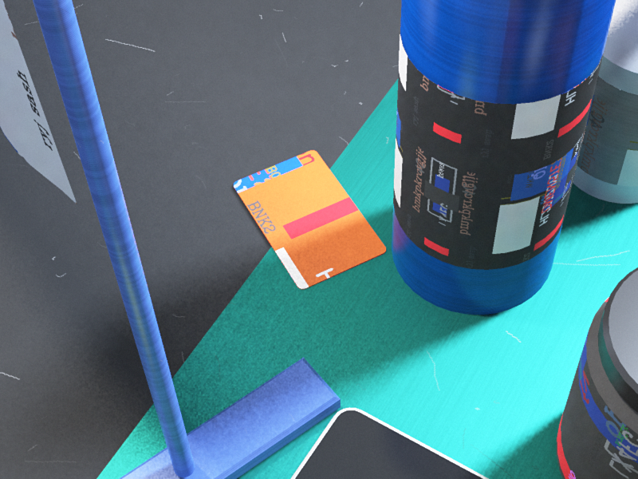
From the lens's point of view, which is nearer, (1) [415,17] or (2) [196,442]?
(1) [415,17]

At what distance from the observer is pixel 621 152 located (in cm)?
58.1

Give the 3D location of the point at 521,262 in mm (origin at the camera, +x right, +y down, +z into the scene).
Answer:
(100, 11, 539)

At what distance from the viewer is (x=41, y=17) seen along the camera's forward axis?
28.8cm

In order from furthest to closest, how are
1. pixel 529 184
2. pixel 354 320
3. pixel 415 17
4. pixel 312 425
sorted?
pixel 354 320
pixel 312 425
pixel 529 184
pixel 415 17

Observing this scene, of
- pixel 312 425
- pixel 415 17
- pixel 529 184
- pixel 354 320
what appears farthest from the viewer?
pixel 354 320

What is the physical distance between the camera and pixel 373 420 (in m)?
0.52

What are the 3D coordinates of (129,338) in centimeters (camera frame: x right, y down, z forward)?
(-9.8, 5.2, 56.8)

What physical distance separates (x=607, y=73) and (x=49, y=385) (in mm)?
322

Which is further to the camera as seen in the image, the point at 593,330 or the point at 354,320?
the point at 354,320

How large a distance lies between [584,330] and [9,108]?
11.94 inches

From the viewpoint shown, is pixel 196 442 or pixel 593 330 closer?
pixel 593 330

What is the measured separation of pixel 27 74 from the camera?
1.402 feet

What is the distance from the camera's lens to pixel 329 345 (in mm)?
560

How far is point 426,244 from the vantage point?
0.54m

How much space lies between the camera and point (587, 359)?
444mm

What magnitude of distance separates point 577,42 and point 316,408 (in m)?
0.21

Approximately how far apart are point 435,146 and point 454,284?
96 millimetres

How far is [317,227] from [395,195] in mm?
68

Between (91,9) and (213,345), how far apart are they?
0.28m

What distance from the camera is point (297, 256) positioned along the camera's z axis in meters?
0.59

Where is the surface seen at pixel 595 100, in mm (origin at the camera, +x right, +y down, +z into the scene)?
(144, -72, 567)

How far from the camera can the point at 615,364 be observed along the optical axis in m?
0.42
